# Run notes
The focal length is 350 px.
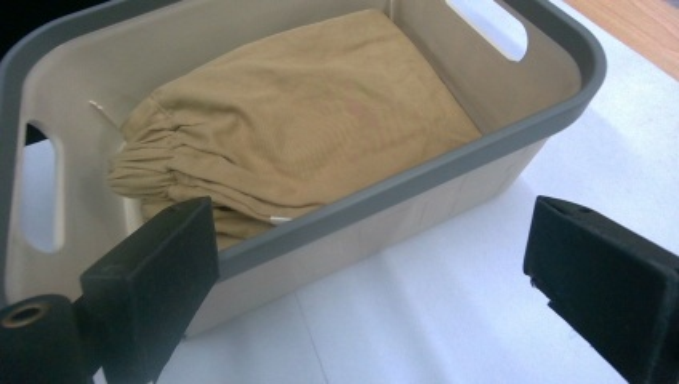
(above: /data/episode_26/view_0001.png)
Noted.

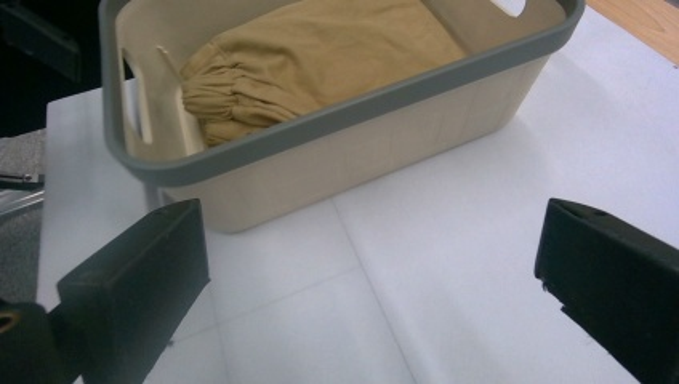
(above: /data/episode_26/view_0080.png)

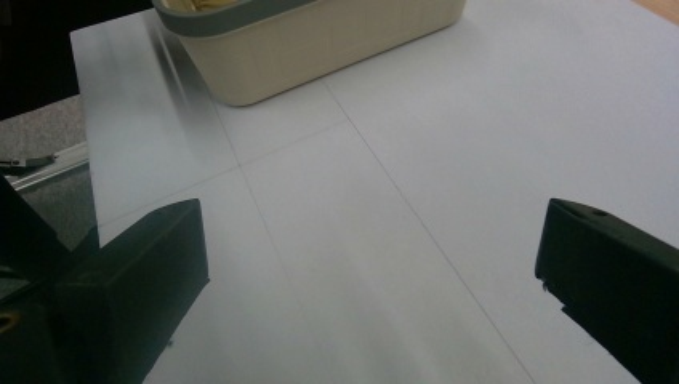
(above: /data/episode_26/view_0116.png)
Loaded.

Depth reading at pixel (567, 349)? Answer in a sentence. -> Pixel (567, 349) has a depth from the camera of 0.184 m.
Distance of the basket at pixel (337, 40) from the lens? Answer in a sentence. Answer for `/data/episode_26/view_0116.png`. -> The distance from the camera to the basket at pixel (337, 40) is 0.273 m.
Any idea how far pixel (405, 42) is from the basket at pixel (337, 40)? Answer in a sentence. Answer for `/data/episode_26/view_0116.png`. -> Pixel (405, 42) and the basket at pixel (337, 40) are 0.079 m apart.
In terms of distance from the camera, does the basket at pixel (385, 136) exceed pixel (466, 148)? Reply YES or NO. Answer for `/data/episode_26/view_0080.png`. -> NO
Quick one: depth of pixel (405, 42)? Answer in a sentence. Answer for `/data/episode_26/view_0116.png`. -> The image puts pixel (405, 42) at a depth of 0.317 m.
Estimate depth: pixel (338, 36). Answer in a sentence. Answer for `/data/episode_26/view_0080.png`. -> From where the picture was taken, pixel (338, 36) is about 0.271 m away.
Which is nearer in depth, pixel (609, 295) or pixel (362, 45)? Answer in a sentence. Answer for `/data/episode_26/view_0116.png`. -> Out of pixel (609, 295) and pixel (362, 45), closest to the camera is pixel (609, 295).
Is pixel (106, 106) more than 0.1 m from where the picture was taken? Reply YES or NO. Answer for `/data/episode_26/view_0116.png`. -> YES
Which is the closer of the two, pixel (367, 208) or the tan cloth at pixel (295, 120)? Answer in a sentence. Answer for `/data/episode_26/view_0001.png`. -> Out of pixel (367, 208) and the tan cloth at pixel (295, 120), closest to the camera is pixel (367, 208).
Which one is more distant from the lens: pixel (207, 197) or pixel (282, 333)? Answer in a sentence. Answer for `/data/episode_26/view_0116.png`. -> Of pixel (207, 197) and pixel (282, 333), the one with the larger depth is pixel (207, 197).
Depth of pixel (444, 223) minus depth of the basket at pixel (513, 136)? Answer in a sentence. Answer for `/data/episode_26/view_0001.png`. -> Subtracting the depth of the basket at pixel (513, 136) from that of pixel (444, 223) gives 0.075 m.
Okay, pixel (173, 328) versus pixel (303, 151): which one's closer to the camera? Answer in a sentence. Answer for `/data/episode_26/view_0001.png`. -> Of pixel (303, 151) and pixel (173, 328), the one nearer the lens is pixel (173, 328).
